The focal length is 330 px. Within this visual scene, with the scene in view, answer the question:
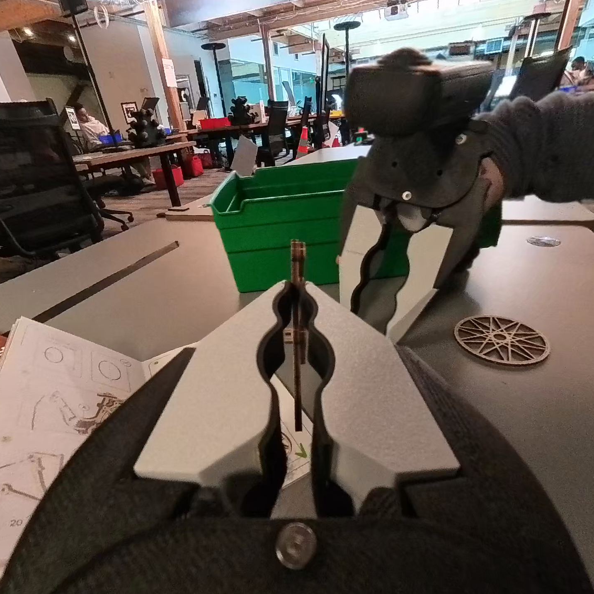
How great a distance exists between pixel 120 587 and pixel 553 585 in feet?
0.205

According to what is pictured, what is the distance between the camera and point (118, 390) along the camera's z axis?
8.82 inches

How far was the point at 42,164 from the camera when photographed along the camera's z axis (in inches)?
67.78

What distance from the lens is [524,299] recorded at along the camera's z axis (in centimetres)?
31.4

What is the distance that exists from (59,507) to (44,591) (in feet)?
0.042

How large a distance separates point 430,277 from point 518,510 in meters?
0.187

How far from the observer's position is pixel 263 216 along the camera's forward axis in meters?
0.330

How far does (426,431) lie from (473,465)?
10 millimetres

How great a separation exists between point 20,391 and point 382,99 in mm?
226

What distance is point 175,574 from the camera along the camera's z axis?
0.044m

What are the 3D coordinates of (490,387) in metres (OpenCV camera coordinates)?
(0.130, 0.062, 0.220)

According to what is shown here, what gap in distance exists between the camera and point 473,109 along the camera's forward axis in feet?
0.635

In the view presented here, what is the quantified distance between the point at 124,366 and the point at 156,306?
123 mm

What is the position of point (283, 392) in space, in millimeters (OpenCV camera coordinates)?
(-10, 69, 232)

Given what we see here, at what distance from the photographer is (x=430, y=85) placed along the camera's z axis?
137mm

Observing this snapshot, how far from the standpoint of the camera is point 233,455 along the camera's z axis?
6.5 cm

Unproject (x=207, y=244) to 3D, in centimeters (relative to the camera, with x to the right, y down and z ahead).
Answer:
(-14.6, -8.1, 54.9)

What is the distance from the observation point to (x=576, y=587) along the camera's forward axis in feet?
0.151
